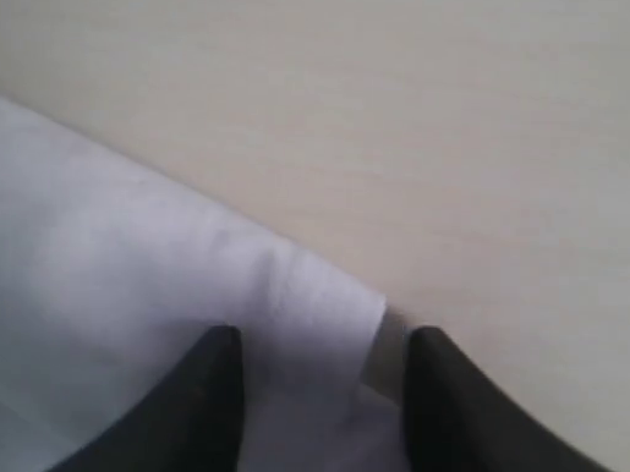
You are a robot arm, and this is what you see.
Between the spot at [224, 361] and the white cloth at pixel [92, 252], the lens is nearest to the spot at [224, 361].
From the camera's viewpoint, the farther of the spot at [149, 468] and the spot at [452, 75] is the spot at [452, 75].
The depth of the spot at [475, 21] is 0.13 m.
The image puts the spot at [31, 284] at a depth of 0.13 m.
The spot at [162, 168] has a depth from the camera of 0.14 m.
The z-distance from the camera to the spot at [251, 59] is 0.14 m.
